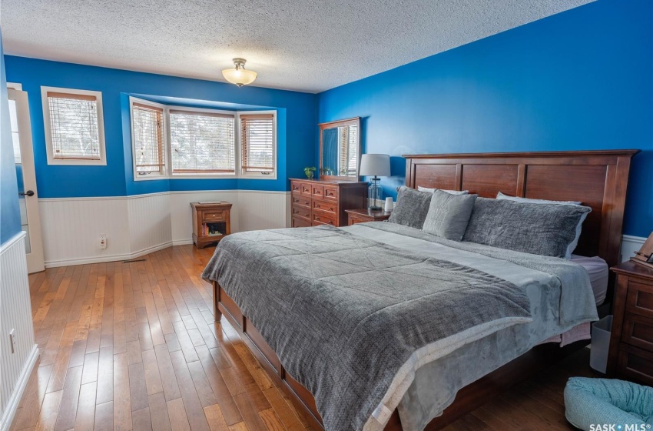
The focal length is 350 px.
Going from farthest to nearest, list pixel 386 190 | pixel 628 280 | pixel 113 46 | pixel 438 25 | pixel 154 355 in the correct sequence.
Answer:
pixel 386 190 > pixel 113 46 > pixel 438 25 > pixel 154 355 > pixel 628 280

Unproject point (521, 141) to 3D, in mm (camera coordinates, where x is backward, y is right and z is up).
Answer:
(-3029, 1665, 627)

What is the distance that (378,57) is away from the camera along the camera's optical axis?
3.85 meters

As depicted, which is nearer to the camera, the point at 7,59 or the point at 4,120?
the point at 4,120

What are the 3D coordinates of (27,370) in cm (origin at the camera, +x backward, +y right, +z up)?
(-218, -184, -95)

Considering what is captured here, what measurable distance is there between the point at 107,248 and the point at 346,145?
11.8 ft

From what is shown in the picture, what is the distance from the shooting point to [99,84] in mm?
4461

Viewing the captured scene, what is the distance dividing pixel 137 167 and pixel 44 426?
3.85 m

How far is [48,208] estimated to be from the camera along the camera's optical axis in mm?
4355

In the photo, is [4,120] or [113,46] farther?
[113,46]

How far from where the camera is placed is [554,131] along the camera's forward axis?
2803 mm

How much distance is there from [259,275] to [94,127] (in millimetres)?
3758

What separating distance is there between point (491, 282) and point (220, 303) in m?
2.11

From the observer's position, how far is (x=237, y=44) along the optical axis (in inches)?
138

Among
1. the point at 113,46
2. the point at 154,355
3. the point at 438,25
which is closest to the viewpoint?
the point at 154,355

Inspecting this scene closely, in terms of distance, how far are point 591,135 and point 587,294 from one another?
1.22 m

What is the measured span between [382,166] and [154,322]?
2.80 m

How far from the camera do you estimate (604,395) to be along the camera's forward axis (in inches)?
70.8

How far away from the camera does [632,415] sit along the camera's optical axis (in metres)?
1.67

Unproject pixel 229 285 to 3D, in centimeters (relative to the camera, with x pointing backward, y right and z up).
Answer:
(-256, -70, -50)

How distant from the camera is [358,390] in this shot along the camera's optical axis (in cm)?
133

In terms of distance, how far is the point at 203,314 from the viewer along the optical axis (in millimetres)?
3145

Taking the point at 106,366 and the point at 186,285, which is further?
the point at 186,285
